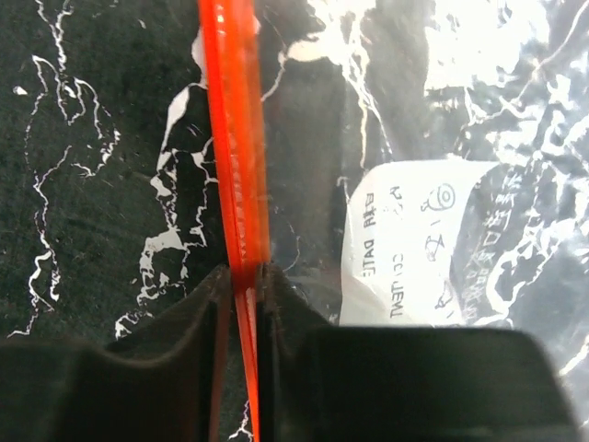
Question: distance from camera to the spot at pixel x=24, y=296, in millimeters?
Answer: 146 millimeters.

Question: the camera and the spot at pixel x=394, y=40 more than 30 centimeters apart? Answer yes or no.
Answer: No.

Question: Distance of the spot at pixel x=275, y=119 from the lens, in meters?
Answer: 0.129 meters.

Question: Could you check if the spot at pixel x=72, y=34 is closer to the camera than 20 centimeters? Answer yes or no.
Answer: Yes.

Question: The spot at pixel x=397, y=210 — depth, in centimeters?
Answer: 14.6 centimeters.

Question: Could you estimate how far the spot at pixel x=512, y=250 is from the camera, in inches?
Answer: 6.2 inches.

